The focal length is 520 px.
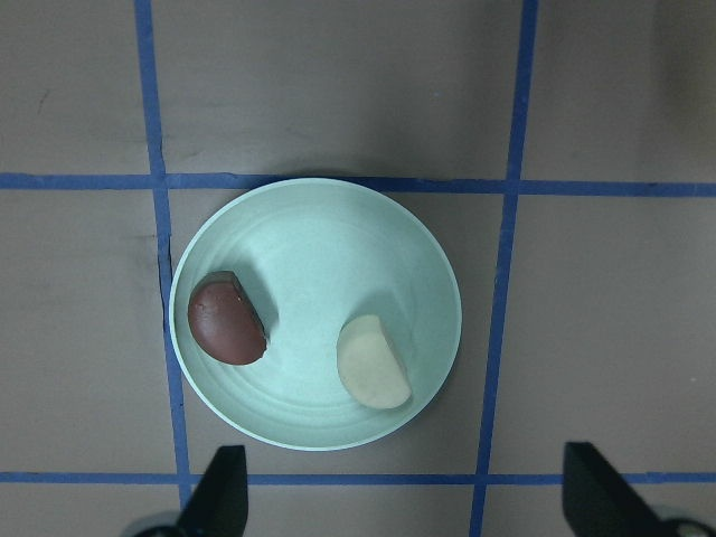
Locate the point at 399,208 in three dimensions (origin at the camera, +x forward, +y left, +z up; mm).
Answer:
(332, -24, 38)

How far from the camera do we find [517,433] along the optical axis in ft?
1.35

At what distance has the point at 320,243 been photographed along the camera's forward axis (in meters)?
0.36

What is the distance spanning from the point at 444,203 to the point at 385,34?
116mm

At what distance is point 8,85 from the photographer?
1.080 feet

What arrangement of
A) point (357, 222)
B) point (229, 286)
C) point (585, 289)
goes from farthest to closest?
1. point (585, 289)
2. point (357, 222)
3. point (229, 286)

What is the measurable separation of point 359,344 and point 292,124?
152mm

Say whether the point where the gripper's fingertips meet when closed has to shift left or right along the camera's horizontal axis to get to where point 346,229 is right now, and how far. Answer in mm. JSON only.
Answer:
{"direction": "left", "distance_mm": 23}

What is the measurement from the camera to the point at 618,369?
0.40 m

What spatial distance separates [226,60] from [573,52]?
8.78 inches

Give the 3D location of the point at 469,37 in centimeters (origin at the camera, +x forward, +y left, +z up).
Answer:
(33.0, -6.8, 14.7)

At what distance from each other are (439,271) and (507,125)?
10.7 cm

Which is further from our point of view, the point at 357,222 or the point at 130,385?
the point at 130,385

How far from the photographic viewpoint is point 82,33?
0.32 m

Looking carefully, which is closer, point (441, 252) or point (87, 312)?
point (441, 252)

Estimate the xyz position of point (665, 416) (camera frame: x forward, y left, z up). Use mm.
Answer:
(412, -241, -119)

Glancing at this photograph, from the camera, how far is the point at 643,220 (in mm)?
367

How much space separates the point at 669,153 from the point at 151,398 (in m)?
0.41

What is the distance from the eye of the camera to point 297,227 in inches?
14.12

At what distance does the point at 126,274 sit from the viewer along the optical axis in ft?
1.20

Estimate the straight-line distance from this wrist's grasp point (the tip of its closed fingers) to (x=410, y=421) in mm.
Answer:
256

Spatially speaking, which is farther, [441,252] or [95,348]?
[95,348]

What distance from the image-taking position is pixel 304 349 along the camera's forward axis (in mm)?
384

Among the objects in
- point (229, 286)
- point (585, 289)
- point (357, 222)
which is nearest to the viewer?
point (229, 286)

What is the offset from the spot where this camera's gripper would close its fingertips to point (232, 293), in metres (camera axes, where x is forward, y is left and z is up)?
(0.174, 0.096, 0.042)

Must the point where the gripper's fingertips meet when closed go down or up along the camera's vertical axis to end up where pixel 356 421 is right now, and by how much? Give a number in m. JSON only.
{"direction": "down", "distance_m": 0.057}

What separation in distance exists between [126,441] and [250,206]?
0.22 m
